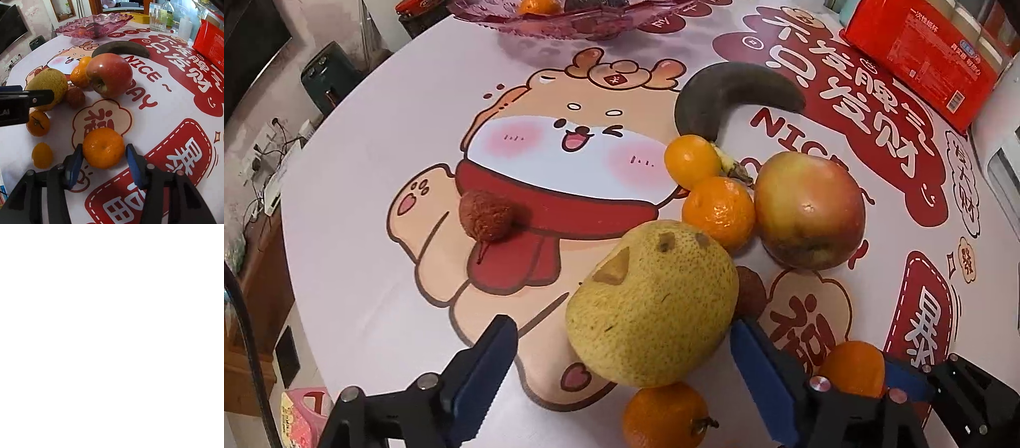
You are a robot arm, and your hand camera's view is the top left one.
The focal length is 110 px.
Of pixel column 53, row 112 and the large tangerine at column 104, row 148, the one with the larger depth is pixel column 53, row 112.
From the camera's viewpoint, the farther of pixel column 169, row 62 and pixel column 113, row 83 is pixel column 169, row 62.
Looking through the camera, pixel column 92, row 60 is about 0.128 m away.
